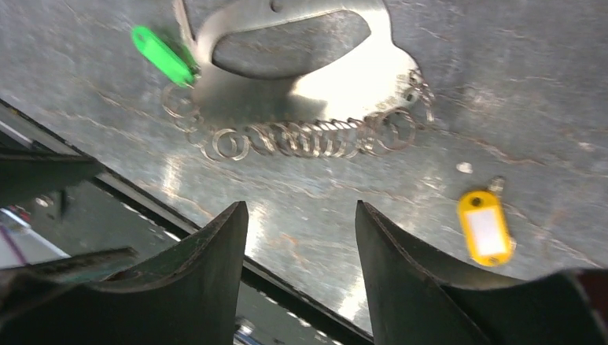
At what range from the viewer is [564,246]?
0.607ft

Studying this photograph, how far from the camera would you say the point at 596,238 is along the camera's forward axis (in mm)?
178

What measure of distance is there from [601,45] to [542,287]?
0.168 metres

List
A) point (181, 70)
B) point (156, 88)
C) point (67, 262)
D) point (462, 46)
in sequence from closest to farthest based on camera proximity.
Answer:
point (67, 262) → point (462, 46) → point (181, 70) → point (156, 88)

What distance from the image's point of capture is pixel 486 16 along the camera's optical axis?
0.160 metres

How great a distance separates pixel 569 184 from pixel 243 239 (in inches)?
6.60

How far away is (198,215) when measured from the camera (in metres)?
0.281

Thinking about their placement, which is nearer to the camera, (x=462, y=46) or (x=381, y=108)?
(x=462, y=46)

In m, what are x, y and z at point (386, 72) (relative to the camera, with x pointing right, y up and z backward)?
(0.046, 0.055, -0.186)

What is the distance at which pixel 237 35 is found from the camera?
0.691 feet

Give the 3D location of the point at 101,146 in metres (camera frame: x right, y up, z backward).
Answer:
(-0.177, 0.022, -0.295)

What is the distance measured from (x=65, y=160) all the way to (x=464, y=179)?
0.218 meters

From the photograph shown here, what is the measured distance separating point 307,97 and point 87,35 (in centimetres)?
18.3

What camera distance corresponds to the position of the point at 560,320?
0.036 m

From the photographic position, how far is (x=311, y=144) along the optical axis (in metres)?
0.219

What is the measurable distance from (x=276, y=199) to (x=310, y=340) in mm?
131

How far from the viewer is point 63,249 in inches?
14.70

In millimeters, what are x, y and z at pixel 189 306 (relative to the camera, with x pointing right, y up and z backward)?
(-26, -30, -76)

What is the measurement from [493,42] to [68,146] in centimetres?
34.6

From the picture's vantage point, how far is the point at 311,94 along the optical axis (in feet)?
0.676

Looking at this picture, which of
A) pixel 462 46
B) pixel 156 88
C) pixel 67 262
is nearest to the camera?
pixel 67 262

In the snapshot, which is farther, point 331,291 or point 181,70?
point 331,291

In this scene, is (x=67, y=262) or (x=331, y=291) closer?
(x=67, y=262)
